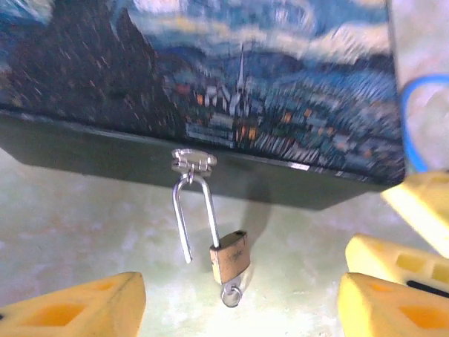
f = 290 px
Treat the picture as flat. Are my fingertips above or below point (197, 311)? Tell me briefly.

The fingertips appear above point (197, 311) in the picture.

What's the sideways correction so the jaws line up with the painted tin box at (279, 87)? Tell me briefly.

My estimate is 2.1 cm right.

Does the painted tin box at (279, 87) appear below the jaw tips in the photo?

No.

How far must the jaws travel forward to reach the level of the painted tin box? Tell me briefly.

The painted tin box: 10.3 cm.

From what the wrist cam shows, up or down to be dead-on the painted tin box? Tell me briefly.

Up, as the camera sees it.

